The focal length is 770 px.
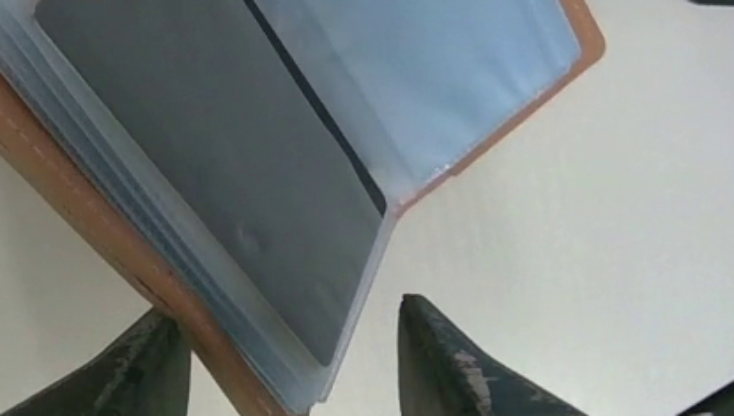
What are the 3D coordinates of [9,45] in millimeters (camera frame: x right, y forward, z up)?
(-58, 119, 26)

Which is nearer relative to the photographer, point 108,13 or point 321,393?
point 108,13

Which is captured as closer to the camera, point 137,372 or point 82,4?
point 137,372

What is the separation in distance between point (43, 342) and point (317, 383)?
0.220 ft

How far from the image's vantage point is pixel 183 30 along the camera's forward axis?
0.14 meters

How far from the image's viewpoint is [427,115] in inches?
7.27

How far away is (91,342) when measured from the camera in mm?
174

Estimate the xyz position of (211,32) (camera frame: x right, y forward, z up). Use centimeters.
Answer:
(-3.0, 14.3, 3.3)

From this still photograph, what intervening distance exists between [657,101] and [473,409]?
0.583ft

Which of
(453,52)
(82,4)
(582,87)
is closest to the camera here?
(82,4)

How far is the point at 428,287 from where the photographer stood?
0.705 feet

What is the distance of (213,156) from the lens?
0.14 m

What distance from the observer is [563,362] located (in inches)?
9.57

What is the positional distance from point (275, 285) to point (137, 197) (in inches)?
1.28

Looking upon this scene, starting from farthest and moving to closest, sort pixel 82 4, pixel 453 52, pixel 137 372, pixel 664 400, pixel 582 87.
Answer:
pixel 664 400, pixel 582 87, pixel 453 52, pixel 82 4, pixel 137 372

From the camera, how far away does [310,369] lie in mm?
150

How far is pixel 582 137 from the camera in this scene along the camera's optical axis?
229mm

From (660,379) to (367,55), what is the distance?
0.16 meters

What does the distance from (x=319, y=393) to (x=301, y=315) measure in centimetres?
1.6

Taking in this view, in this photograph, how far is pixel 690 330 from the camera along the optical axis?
26.7 cm

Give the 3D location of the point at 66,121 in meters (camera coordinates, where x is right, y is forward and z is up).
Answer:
(-0.050, 0.124, 0.014)

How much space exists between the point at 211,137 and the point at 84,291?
5.8 centimetres

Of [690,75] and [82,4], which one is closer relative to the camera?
[82,4]
